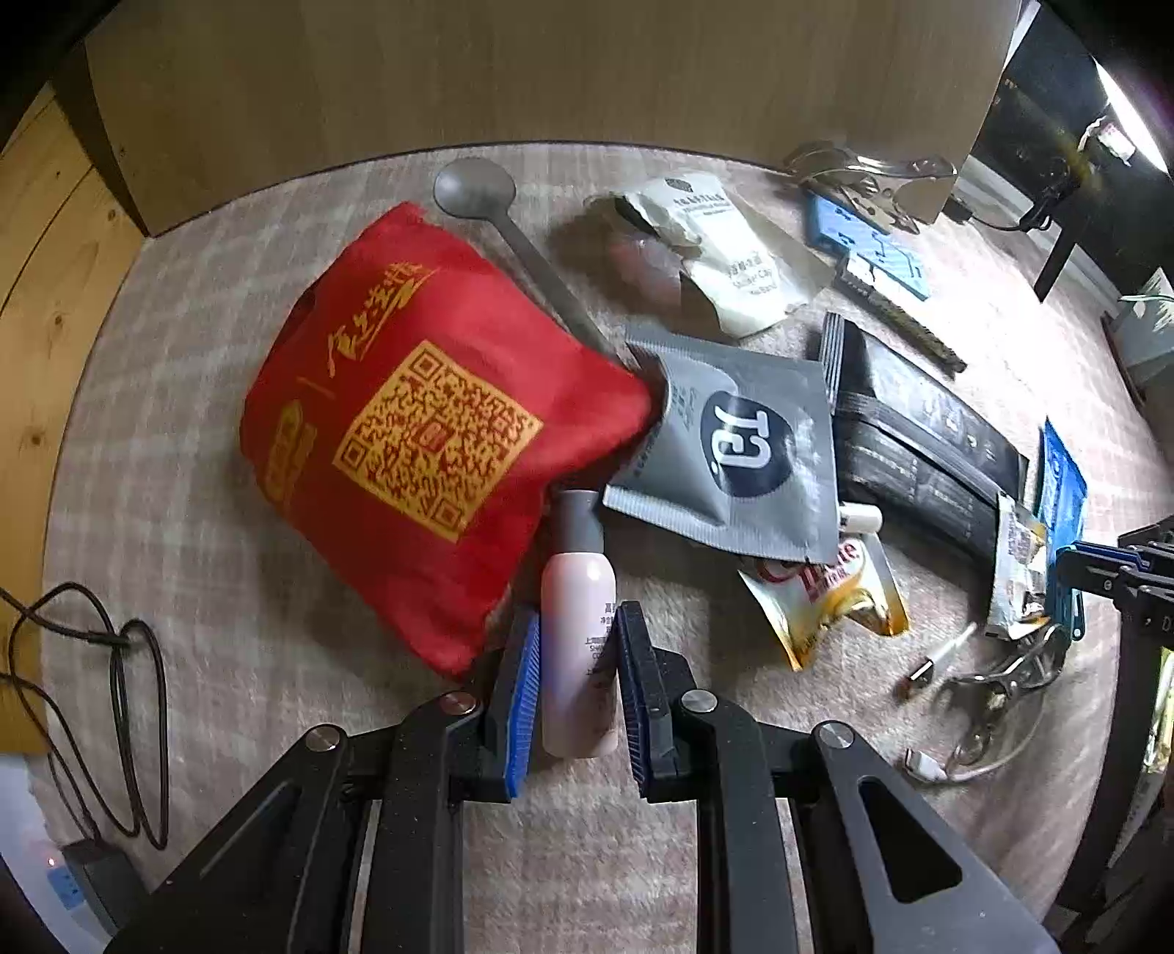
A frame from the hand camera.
### Tell me how far it is between the grey pouch at pixel x=735, y=468 and the small bottle at pixel x=577, y=577. I need it in cm.
5.7

### Could you tell me whether the small bottle at pixel x=577, y=577 would fit into a gap 4 cm wide?
Yes.

